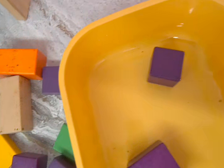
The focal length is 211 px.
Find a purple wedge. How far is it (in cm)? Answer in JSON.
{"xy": [160, 166], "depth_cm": 19.2}
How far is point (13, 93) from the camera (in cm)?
23.9
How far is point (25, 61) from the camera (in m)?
0.24
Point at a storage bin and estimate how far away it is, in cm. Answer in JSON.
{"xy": [70, 94], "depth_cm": 19.7}
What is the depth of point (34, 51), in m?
0.24
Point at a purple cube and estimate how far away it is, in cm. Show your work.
Position in the image: (166, 66)
Opposite edges: (151, 64), (182, 70)
Span in pixels = √((182 - 151)² + (70 - 64)²) = 32 px
Real span ≈ 3.0 cm
Depth = focal length × real span / span in pixels = 211 × 3.0 / 32 = 19.8 cm
